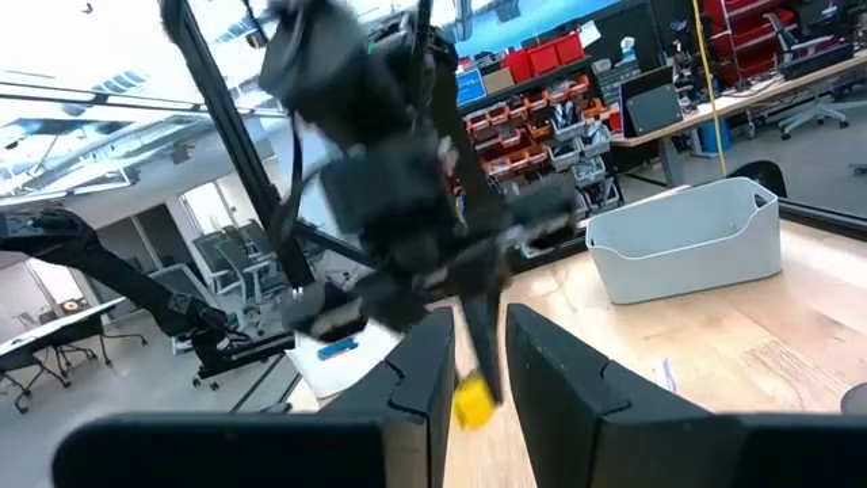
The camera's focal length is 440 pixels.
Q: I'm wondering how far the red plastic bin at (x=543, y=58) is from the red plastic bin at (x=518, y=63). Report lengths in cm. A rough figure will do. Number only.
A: 13
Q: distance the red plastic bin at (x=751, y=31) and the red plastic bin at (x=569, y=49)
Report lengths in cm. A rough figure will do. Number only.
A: 221
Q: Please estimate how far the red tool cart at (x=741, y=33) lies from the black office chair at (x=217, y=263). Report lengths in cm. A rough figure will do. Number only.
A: 475
